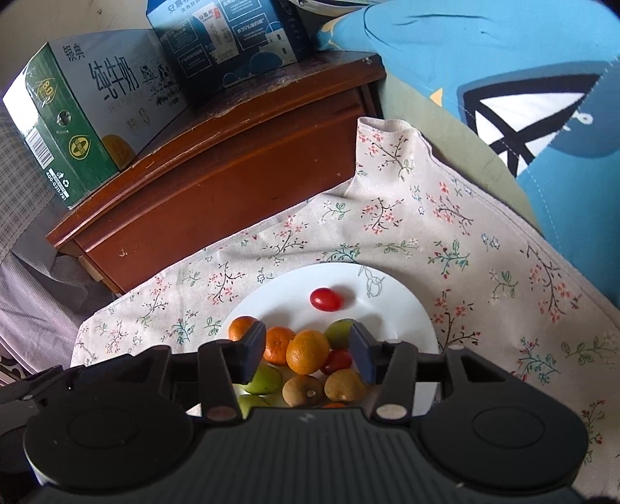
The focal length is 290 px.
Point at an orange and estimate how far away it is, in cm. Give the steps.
Location: (309, 349)
Edges: (292, 339), (322, 365)
Size in the image = sqrt((322 - 292)**2 + (365 - 339)**2) = 40 px
Physical size ~ 2.9 cm
Depth = focal length * physical size / size in the image = 290 * 2.9 / 40 = 21.0 cm
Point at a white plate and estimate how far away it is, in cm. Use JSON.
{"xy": [379, 301], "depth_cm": 24.1}
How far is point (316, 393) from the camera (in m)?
0.193
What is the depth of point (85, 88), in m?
0.210
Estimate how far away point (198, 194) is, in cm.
32.8
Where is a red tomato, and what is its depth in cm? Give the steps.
Location: (326, 300)
Edges: (310, 299), (343, 299)
Size in the image = 343 - 310 = 33 px
Physical size ~ 3.0 cm
Depth = focal length * physical size / size in the image = 290 * 3.0 / 33 = 26.4 cm
